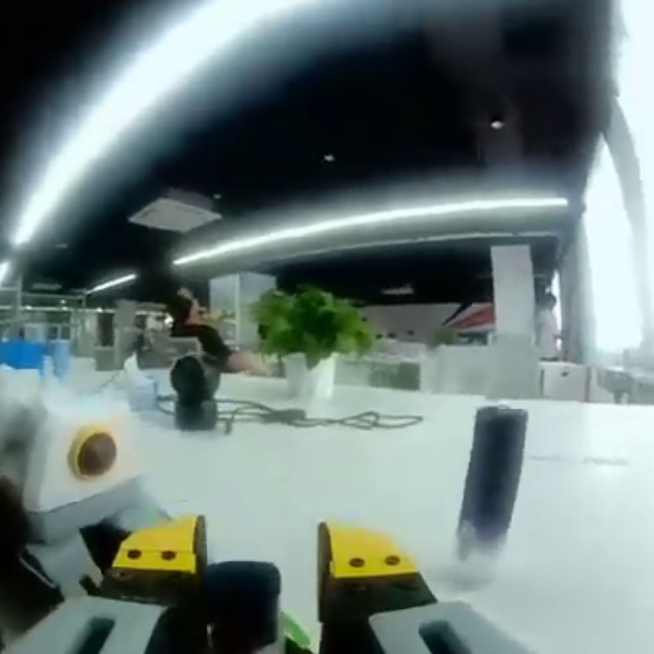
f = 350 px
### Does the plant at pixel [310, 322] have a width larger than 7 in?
yes

